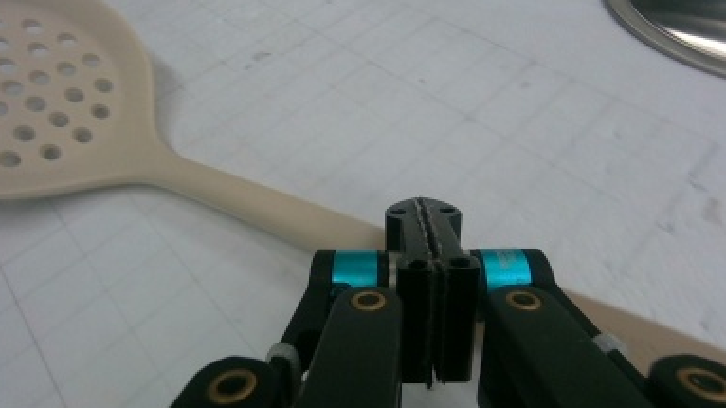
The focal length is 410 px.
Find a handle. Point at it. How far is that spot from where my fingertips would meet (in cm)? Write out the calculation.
Where the fingertips would meet: pixel (409, 251), depth ≈ 11.2 cm
Handle: pixel (317, 228), depth ≈ 14.2 cm
Ahead = object depth - fingertip depth = 14.2 - 11.2 = 3.0 cm
Right of the fingertips ≈ -2.9 cm
Down from the fingertips ≈ -0.6 cm
Straight-line distance = √(ahead² + right² + down²) = √(3.0² + (-2.9)² + (-0.6)²) = 4.2 cm
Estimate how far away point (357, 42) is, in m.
0.20
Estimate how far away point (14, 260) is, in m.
0.15
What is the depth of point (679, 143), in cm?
15.0
